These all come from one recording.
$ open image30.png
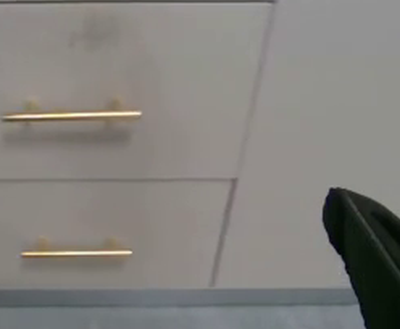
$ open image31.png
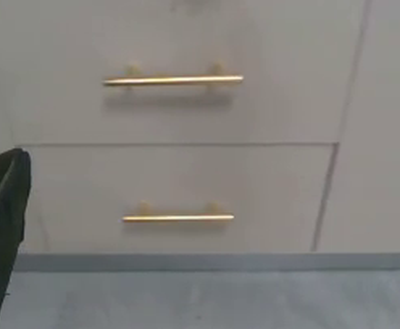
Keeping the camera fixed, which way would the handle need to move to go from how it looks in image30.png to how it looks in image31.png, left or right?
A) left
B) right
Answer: B) right
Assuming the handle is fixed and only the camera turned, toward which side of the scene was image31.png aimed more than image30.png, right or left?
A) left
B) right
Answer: A) left
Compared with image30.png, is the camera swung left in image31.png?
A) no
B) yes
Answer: B) yes
